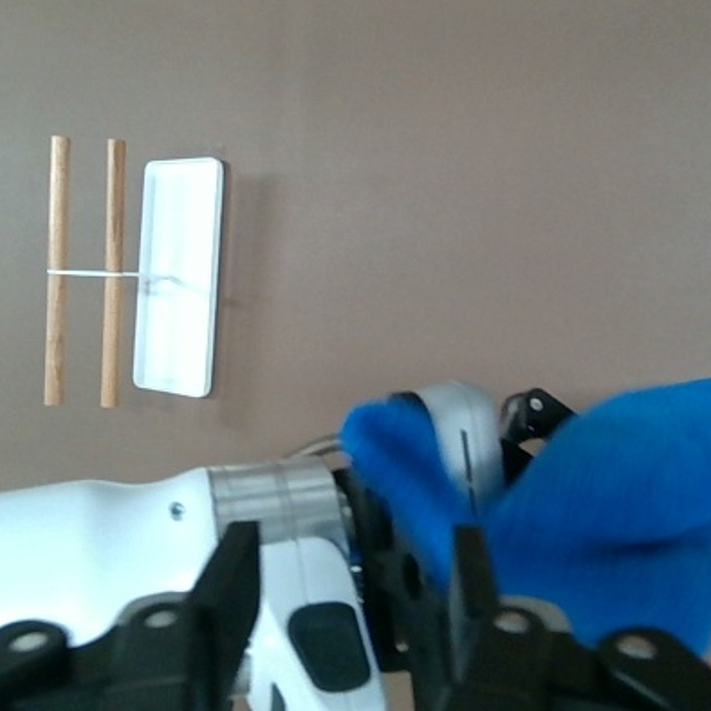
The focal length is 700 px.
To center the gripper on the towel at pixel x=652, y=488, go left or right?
right
